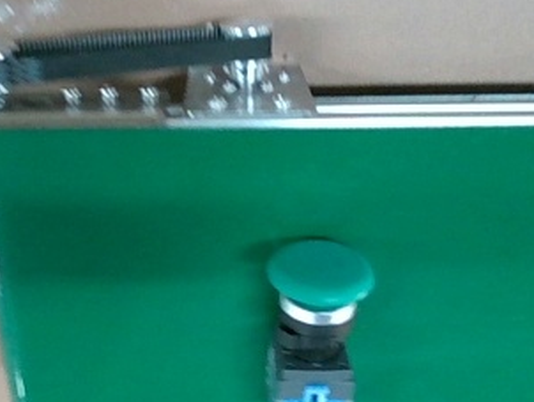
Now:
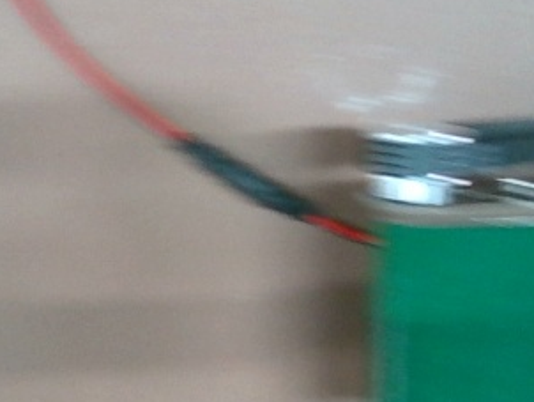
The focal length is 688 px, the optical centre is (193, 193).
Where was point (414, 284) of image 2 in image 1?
out of view
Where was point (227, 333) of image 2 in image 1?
out of view
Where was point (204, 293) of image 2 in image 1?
out of view
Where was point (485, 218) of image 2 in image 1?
[24, 122]
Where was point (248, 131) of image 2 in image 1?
out of view
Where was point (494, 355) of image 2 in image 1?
[56, 230]
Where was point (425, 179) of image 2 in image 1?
out of view
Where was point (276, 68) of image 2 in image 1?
out of view
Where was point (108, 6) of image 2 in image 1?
out of view
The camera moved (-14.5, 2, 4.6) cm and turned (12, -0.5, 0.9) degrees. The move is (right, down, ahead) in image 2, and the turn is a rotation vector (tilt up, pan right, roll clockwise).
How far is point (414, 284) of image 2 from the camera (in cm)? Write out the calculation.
In image 1: out of view, so can't triangulate
Depth by eye ~ 20.9 cm
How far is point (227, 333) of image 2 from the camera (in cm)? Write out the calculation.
In image 1: out of view, so can't triangulate
Depth by eye ~ 28.8 cm
